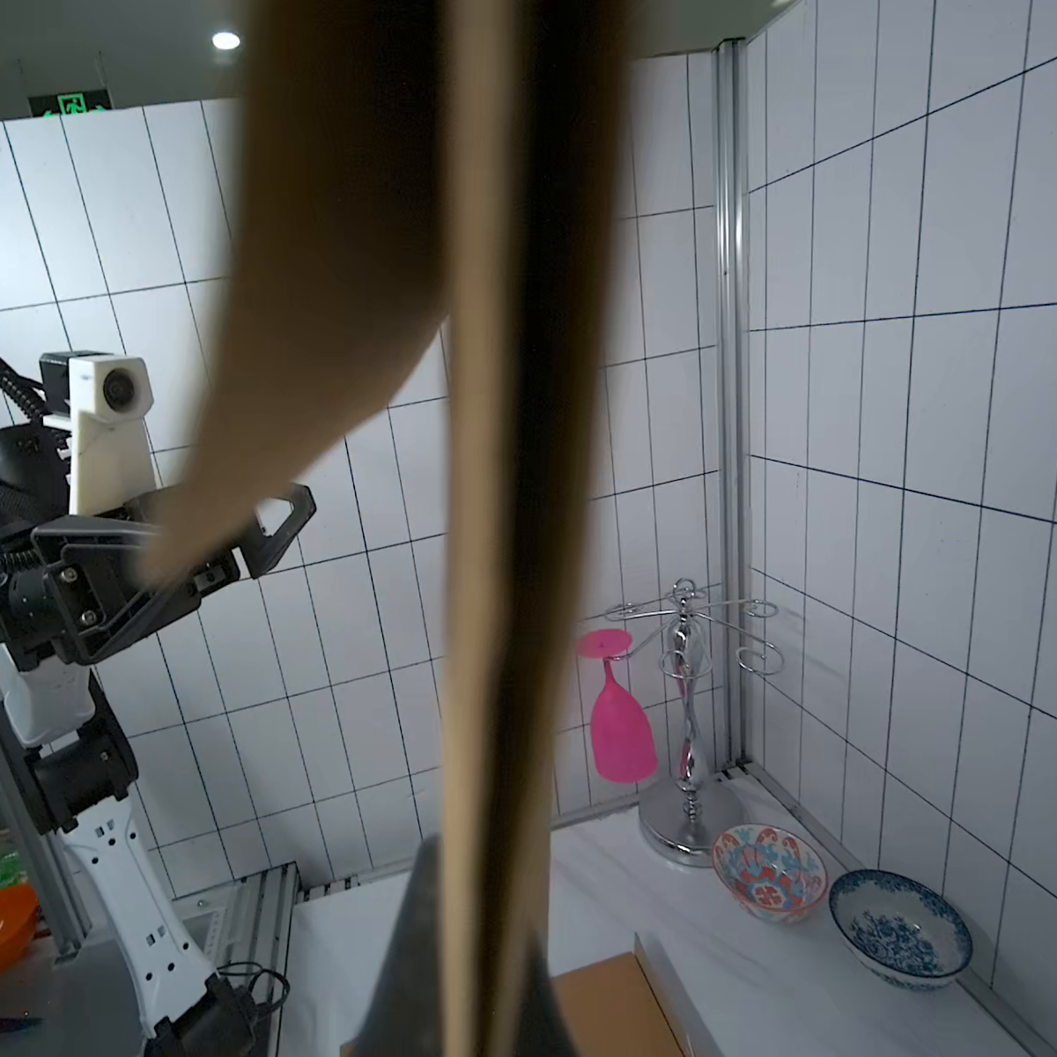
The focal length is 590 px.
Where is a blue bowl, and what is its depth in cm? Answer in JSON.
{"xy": [899, 922], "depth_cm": 64.2}
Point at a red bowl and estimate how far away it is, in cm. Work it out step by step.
Position in the image: (771, 875)
Endpoints: (737, 901), (801, 838)
Size in pixels = √((801 − 737)² + (901 − 838)²) = 90 px
Actual size ≈ 10.9 cm
Distance = focal length × actual size ÷ size in pixels = 590 × 10.9 ÷ 90 = 71.5 cm
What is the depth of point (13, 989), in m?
0.758
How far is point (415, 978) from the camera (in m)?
0.065
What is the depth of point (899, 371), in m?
0.588
